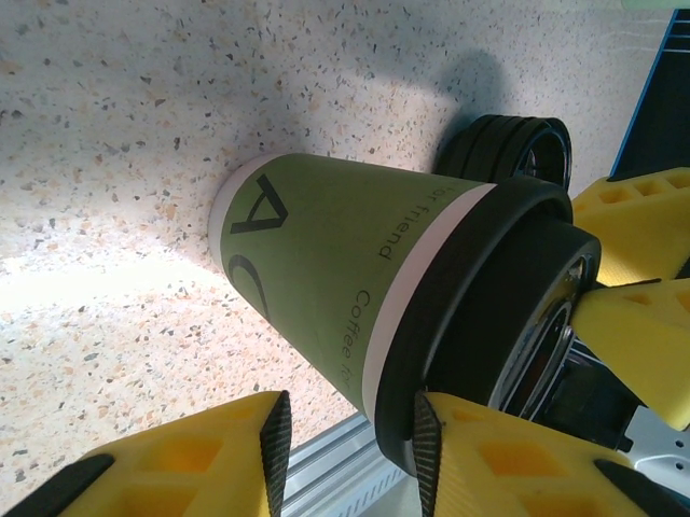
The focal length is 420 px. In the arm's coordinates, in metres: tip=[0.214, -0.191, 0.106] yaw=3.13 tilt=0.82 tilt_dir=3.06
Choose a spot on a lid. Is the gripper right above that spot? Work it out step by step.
Lid: pixel (478, 315)
Spot straight below the gripper: (154, 259)
Error right in the picture ≈ 0.029 m
Error up in the picture ≈ 0.017 m (as if seen from straight overhead; perspective puts the point's pixel below the landing spot)
Picture right, in the arm's axes = (cos(yaw), sin(yaw)) = (cos(3.13), sin(3.13)) = (-1.000, 0.012)
Picture up, in the arm's axes = (-sin(yaw), cos(yaw)) = (-0.012, -1.000)
Move = error right × picture right + error up × picture up = 0.029 × (-1.000, 0.012) + 0.017 × (-0.012, -1.000) = (-0.029, -0.017) m
Goal = tip + move = (0.214, -0.191) + (-0.029, -0.017) = (0.185, -0.208) m
Length of the move = √((-0.029)² + (-0.017)²) = 0.034 m
Lined up (within 0.02 m)? 0.034 ≥ 0.02, so no
